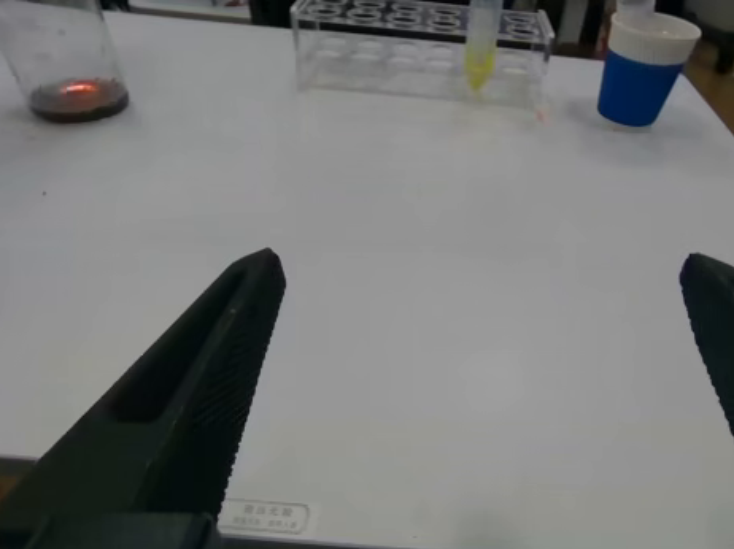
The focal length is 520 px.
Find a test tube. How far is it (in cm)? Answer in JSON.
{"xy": [477, 54], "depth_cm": 49.0}
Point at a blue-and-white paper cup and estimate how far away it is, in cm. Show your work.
Position in the image: (650, 42)
Opposite edges: (606, 63), (678, 75)
Size in pixels = √((678 - 606)² + (75 - 63)²) = 73 px
Actual size ≈ 6.4 cm
Distance from the camera = focal length × actual size / size in pixels = 520 × 6.4 / 73 = 45.6 cm
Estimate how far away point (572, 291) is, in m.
0.33
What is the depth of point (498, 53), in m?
0.54
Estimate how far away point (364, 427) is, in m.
0.24
